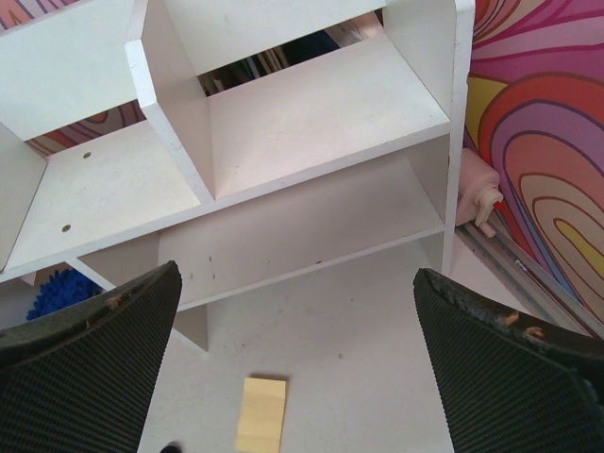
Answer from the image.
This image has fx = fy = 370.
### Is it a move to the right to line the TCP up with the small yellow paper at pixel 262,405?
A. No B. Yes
A. No

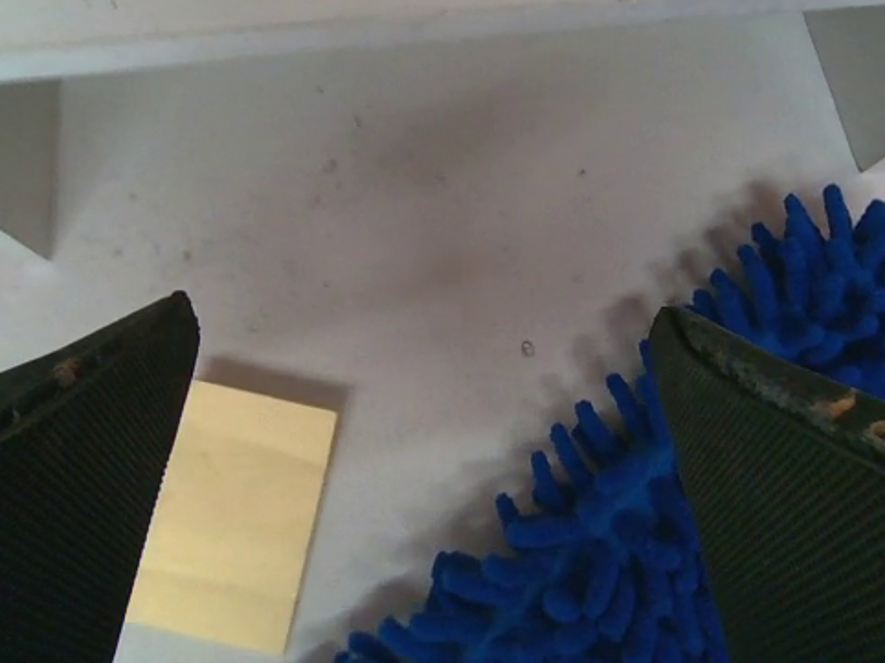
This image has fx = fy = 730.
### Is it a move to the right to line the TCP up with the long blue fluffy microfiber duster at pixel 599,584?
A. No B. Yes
B. Yes

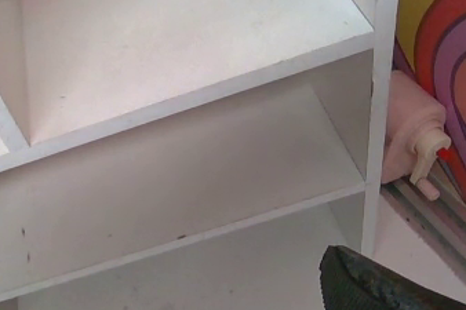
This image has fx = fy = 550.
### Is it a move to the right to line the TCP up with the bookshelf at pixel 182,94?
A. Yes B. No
A. Yes

